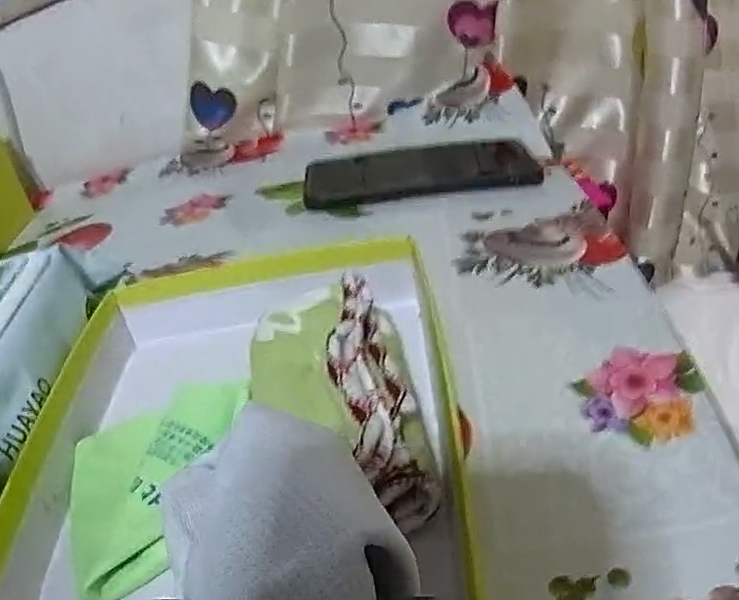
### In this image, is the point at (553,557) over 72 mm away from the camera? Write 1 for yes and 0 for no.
1

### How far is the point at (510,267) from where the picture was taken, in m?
0.310

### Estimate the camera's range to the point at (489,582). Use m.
0.165

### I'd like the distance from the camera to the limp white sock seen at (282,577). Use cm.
9.9

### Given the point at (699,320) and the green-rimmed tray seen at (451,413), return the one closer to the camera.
green-rimmed tray seen at (451,413)

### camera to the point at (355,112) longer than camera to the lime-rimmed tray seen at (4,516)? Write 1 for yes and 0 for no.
1

